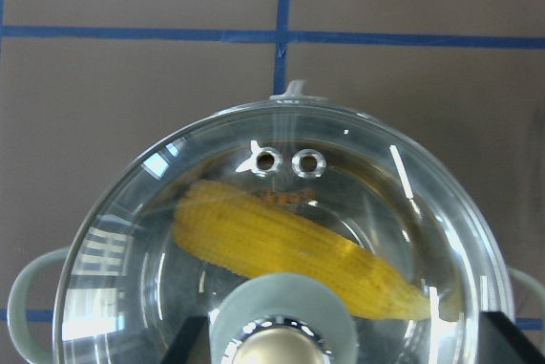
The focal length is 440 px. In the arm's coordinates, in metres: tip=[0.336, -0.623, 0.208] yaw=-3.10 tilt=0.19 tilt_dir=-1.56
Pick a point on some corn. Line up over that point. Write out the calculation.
Corn: pixel (225, 226)
Where the gripper would land: (335, 300)
Error right in the picture ≈ -0.062 m
Error up in the picture ≈ 0.030 m
Picture right, in the arm's axes = (cos(yaw), sin(yaw)) = (cos(-3.10), sin(-3.10)) = (-0.999, -0.042)
Picture up, in the arm's axes = (-sin(yaw), cos(yaw)) = (0.042, -0.999)
Move = error right × picture right + error up × picture up = -0.062 × (-0.999, -0.042) + 0.030 × (0.042, -0.999) = (0.063, -0.027) m
Goal = tip + move = (0.336, -0.623) + (0.063, -0.027) = (0.399, -0.650) m
Distance to move = √(0.063² + (-0.027)²) = 0.069 m
Already lined up (within 0.02 m)? 0.069 ≥ 0.02, so no
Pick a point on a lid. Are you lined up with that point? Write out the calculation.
Lid: pixel (263, 185)
Where the gripper would land: (335, 300)
Error right in the picture ≈ -0.039 m
Error up in the picture ≈ 0.054 m
Picture right, in the arm's axes = (cos(yaw), sin(yaw)) = (cos(-3.10), sin(-3.10)) = (-0.999, -0.042)
Picture up, in the arm's axes = (-sin(yaw), cos(yaw)) = (0.042, -0.999)
Move = error right × picture right + error up × picture up = -0.039 × (-0.999, -0.042) + 0.054 × (0.042, -0.999) = (0.041, -0.052) m
Goal = tip + move = (0.336, -0.623) + (0.041, -0.052) = (0.377, -0.675) m
Distance to move = √(0.041² + (-0.052)²) = 0.066 m
Lined up (within 0.02 m)? 0.066 ≥ 0.02, so no
